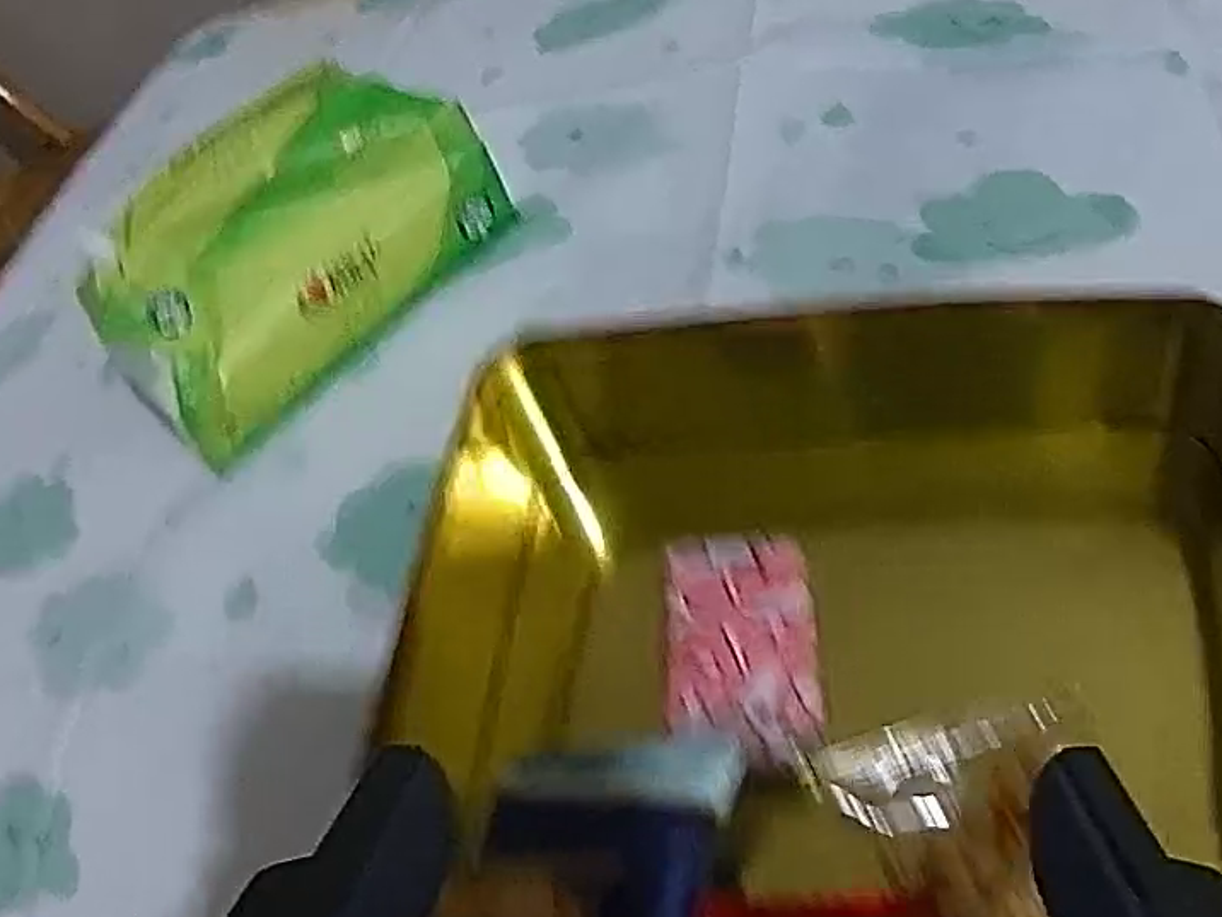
The gripper is over the green tissue pack and must go to the red packet at (738, 598). Which way across the image should it move, right or left?
(A) right
(B) left
(A)
Suppose the robot is aiming for the green tissue pack but is positioned above the red packet at (738, 598) by mistake. To fix this, should it move right or left?
(A) right
(B) left
(B)
Claim one: the green tissue pack is bigger than the red packet at (738, 598). Claim two: the red packet at (738, 598) is bigger than the green tissue pack. Which claim is true, claim two or claim one?
(A) claim two
(B) claim one
(B)
